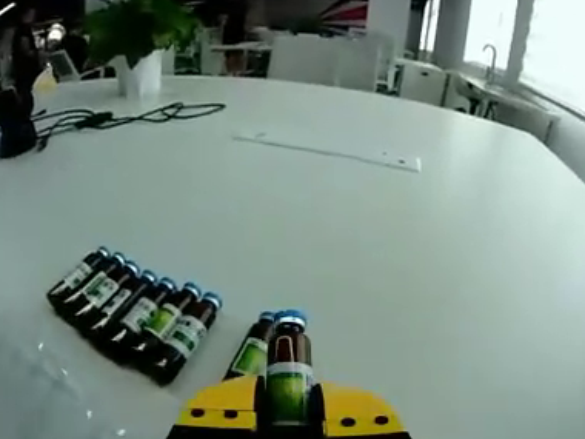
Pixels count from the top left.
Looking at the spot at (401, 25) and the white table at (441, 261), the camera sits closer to the white table at (441, 261).
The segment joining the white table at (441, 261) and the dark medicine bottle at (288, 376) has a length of 22.8 cm.
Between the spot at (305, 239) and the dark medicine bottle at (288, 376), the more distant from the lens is the spot at (305, 239).
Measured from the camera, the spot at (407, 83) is 273.0 cm away.
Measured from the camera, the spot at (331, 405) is 8.4 cm away.
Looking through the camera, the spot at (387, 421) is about 7.3 cm away.
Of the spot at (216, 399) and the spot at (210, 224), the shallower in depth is the spot at (216, 399).
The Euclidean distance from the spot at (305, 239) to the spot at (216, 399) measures 22.0 cm.
